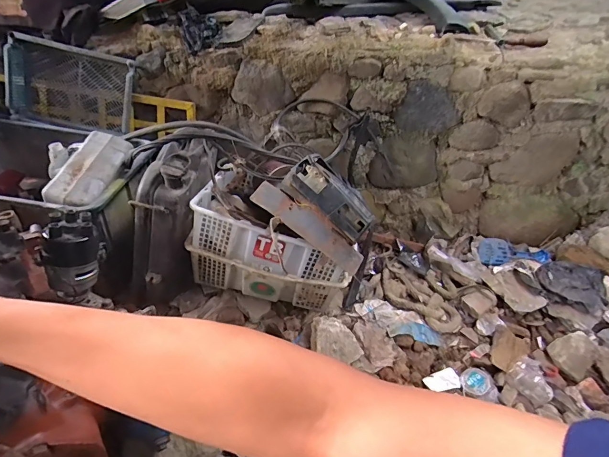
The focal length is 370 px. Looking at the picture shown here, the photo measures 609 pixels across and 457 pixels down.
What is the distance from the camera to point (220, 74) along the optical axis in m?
1.209

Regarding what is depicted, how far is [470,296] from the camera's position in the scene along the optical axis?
1213 mm

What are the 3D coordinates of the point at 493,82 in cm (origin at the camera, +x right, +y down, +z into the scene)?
(56.2, -43.3, 108.7)

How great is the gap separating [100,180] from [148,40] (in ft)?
1.814

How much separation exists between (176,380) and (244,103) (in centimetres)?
114.3

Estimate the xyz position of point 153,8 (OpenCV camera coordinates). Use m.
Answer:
(-0.501, -0.729, 1.228)

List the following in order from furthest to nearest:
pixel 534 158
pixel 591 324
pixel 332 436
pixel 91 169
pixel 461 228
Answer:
1. pixel 461 228
2. pixel 534 158
3. pixel 591 324
4. pixel 91 169
5. pixel 332 436

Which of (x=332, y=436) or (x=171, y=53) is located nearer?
(x=332, y=436)

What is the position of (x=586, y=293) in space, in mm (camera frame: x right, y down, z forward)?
(883, 202, 1144)

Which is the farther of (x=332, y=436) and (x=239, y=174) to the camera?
(x=239, y=174)

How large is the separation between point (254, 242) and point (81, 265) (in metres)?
0.501

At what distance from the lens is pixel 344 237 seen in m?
1.020

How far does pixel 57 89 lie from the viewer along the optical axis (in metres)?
1.252

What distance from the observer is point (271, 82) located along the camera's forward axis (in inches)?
47.45

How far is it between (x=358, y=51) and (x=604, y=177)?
0.892 metres

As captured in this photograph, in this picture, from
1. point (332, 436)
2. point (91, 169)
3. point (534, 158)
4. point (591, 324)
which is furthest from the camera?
point (534, 158)

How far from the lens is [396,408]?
0.746 feet

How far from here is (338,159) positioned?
1.295 meters

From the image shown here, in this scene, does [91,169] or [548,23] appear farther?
[548,23]

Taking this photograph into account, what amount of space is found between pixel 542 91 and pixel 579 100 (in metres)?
0.099

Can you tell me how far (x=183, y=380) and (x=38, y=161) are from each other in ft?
4.871

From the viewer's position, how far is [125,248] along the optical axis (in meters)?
1.133

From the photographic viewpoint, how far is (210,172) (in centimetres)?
101.8
